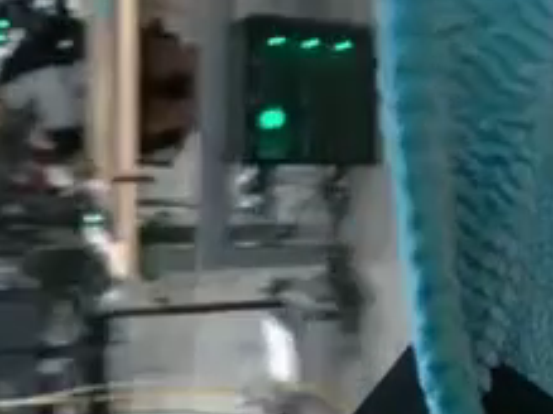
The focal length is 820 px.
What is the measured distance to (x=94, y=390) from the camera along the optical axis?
3909 mm

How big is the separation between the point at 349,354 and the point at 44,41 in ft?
7.113

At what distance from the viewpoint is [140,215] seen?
3622 mm

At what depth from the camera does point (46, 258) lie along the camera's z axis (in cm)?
391.2

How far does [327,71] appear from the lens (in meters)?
2.884

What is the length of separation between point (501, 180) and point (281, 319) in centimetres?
361.4

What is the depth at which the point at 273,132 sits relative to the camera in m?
2.875

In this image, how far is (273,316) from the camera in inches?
147.32

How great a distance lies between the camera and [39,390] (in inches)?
147.18

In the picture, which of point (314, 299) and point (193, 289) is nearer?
point (314, 299)

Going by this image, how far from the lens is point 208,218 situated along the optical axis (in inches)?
117.80

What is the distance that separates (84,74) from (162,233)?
913 millimetres

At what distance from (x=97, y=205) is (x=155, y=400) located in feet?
3.637

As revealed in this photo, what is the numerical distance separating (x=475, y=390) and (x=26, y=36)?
4.281 metres

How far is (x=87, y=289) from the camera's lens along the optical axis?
395.8 cm

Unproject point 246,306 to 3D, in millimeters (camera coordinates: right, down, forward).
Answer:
(-134, 479, 3934)

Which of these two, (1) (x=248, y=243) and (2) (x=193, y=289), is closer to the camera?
(1) (x=248, y=243)

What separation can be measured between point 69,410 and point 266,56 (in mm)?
1949

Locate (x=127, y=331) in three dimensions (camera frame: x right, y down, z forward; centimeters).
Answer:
(-71.6, 61.5, 408.2)

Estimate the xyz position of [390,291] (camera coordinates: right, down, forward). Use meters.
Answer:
(0.410, 0.303, 2.888)
